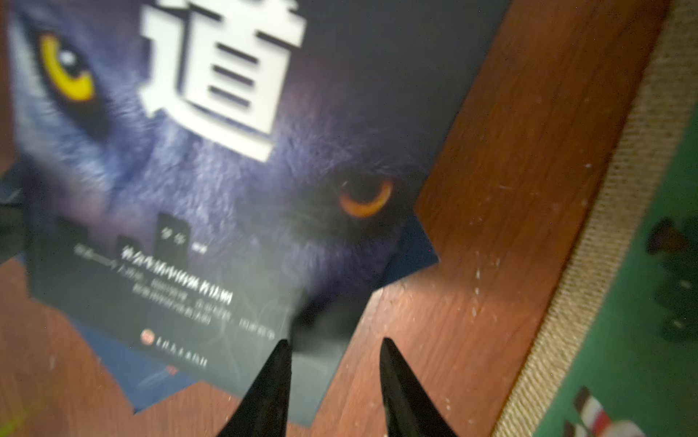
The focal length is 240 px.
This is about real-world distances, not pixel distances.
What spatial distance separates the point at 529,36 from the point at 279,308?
0.124 m

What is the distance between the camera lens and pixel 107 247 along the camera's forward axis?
9.4 centimetres

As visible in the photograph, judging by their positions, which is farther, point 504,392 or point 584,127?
point 504,392

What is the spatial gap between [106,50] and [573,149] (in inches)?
6.07

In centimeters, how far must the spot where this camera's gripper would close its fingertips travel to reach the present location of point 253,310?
3.9

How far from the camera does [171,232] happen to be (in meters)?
0.089

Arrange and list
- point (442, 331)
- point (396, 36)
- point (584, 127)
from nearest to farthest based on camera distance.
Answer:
point (396, 36) → point (584, 127) → point (442, 331)

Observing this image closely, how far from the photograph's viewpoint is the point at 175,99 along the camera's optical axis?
2.89 inches

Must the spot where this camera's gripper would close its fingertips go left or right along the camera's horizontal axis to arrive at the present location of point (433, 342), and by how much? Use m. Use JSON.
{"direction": "right", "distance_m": 0.045}

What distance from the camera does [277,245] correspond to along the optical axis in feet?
0.286

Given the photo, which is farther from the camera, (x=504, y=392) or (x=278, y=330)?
(x=504, y=392)

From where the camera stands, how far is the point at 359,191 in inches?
3.08

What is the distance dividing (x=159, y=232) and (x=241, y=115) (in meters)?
0.052

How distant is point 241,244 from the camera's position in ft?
0.289

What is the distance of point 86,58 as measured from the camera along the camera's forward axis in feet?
0.236

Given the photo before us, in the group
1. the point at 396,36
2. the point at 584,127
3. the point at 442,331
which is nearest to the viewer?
the point at 396,36

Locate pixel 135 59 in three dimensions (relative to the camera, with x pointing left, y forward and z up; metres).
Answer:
(0.059, 0.071, 0.042)

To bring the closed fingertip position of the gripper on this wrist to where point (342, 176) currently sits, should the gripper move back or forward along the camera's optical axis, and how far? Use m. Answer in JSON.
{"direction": "back", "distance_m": 0.018}

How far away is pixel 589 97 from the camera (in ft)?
0.272

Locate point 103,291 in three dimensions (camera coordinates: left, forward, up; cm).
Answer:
(9.8, 10.1, -2.9)

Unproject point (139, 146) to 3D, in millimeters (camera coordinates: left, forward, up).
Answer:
(65, 79, 21)

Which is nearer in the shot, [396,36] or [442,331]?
[396,36]

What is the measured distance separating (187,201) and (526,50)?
124 mm

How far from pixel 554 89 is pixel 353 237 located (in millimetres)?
83

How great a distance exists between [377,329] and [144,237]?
0.105 meters

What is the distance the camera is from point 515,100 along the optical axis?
0.085m

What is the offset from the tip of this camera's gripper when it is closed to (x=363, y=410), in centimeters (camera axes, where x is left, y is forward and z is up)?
(-1.2, 4.4, -5.2)
